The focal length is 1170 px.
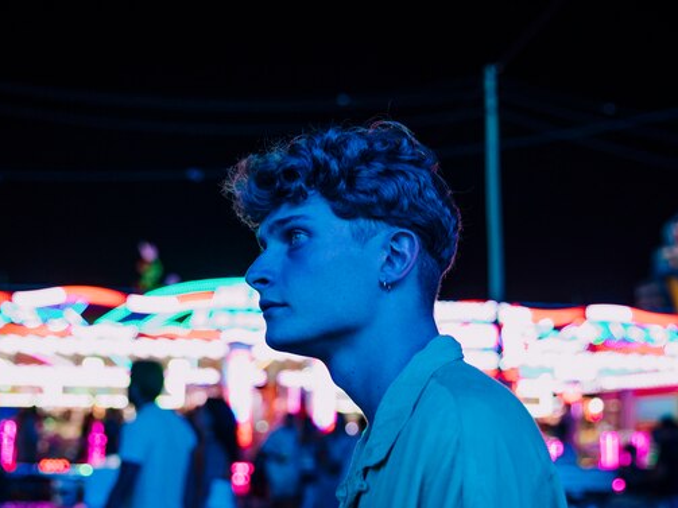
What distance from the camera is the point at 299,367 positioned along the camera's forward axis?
29881 mm

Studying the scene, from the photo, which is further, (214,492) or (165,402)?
(165,402)

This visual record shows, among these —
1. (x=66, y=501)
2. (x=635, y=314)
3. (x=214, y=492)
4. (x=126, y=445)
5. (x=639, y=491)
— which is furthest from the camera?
(x=635, y=314)

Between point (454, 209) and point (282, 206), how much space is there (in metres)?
0.31

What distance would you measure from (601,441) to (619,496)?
206 inches

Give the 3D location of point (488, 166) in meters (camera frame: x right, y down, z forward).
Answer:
(2.17, -1.27, 16.90)

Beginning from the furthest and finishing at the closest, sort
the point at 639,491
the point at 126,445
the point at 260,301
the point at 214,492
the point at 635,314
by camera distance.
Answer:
the point at 635,314 → the point at 639,491 → the point at 214,492 → the point at 126,445 → the point at 260,301

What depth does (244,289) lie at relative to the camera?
63.5 ft

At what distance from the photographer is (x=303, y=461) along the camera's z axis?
15.4 meters

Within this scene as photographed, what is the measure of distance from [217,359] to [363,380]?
27152 mm

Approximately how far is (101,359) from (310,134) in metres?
26.5

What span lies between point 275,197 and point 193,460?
5115 mm

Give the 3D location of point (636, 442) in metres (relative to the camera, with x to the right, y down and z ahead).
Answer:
(5.80, 3.67, 22.76)

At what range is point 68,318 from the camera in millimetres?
19618

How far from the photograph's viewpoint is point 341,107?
24.2 meters

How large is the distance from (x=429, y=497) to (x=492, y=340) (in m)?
21.8

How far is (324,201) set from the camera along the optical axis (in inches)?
78.9

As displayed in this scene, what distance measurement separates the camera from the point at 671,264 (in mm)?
50930

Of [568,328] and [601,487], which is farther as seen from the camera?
[568,328]

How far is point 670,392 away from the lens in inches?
1782

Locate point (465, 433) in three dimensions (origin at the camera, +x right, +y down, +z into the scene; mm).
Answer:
(174, 246, 1598)

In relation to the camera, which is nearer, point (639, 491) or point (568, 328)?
point (639, 491)

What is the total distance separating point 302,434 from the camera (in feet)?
50.6
